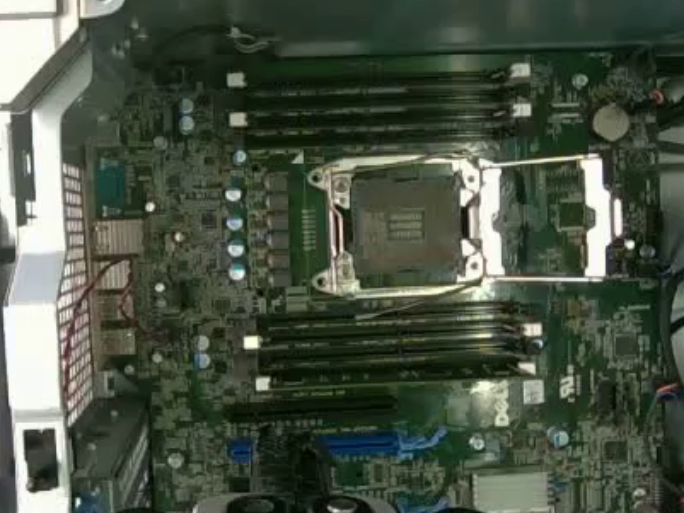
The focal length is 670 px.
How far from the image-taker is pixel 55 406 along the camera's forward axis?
0.654ft

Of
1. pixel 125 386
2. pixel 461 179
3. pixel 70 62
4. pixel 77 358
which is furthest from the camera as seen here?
pixel 461 179

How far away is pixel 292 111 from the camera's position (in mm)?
355

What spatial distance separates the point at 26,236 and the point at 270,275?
16.1 centimetres

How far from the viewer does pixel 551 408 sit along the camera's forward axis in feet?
1.267

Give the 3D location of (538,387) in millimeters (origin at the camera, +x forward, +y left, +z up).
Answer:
(385, -107, -72)

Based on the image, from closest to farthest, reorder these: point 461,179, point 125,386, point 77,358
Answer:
point 77,358 → point 125,386 → point 461,179

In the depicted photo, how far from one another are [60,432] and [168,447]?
0.161m

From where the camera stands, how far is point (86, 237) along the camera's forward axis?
1.015ft

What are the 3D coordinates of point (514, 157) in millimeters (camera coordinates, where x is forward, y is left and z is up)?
(375, -92, 53)

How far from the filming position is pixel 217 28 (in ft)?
0.937

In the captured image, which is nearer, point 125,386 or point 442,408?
point 125,386

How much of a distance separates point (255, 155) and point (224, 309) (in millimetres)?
83

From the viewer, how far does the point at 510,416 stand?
15.06 inches

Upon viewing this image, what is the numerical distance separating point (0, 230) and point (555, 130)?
0.309 meters

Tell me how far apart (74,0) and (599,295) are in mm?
310

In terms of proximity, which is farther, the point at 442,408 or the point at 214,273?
the point at 442,408

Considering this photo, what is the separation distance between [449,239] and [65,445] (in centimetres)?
23.2

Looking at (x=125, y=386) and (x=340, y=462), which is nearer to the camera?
(x=125, y=386)

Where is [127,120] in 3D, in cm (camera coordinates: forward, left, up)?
(34.4, 11.3, 7.2)

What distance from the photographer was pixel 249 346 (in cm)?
33.9

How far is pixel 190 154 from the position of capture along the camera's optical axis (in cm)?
34.9

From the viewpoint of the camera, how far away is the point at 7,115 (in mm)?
208
